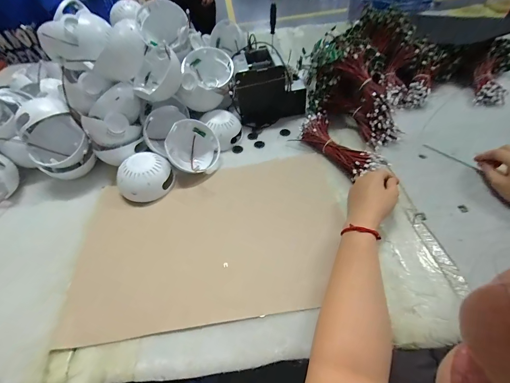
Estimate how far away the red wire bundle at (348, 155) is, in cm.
57.9
